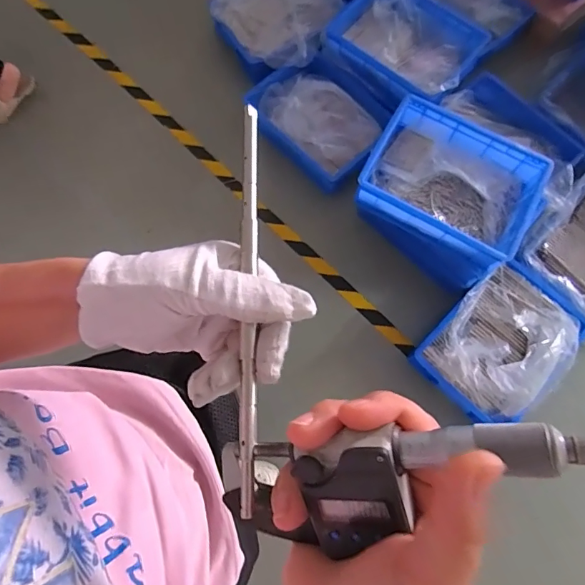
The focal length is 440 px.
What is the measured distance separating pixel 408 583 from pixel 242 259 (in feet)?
0.513

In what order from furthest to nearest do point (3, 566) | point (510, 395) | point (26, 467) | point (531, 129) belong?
point (531, 129), point (510, 395), point (26, 467), point (3, 566)

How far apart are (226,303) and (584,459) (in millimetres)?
150

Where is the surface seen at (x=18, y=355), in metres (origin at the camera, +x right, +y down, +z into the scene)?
(-0.173, 0.040, 0.279)

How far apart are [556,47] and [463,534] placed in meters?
1.626

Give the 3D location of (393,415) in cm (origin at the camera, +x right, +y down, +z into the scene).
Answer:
(4.0, 4.9, 17.6)

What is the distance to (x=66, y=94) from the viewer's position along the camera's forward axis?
1.417m

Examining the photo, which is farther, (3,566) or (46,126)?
(46,126)

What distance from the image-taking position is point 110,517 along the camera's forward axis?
27.8 cm

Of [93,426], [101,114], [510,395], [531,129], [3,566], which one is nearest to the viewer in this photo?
[3,566]

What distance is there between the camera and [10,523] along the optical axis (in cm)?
19.5

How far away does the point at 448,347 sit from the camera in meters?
1.118

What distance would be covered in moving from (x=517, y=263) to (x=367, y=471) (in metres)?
1.177

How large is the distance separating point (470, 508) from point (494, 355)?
0.989 meters

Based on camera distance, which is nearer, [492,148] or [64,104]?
[492,148]

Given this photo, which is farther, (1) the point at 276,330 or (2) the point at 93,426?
(2) the point at 93,426

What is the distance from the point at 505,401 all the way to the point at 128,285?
3.519 feet

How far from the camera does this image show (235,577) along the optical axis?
0.384m

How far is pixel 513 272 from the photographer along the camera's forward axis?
46.53 inches

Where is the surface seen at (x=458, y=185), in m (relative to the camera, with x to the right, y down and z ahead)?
(0.417, -0.268, 1.109)

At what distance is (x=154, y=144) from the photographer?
4.689ft

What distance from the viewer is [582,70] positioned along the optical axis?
135.7 centimetres

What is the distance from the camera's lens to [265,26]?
4.544ft
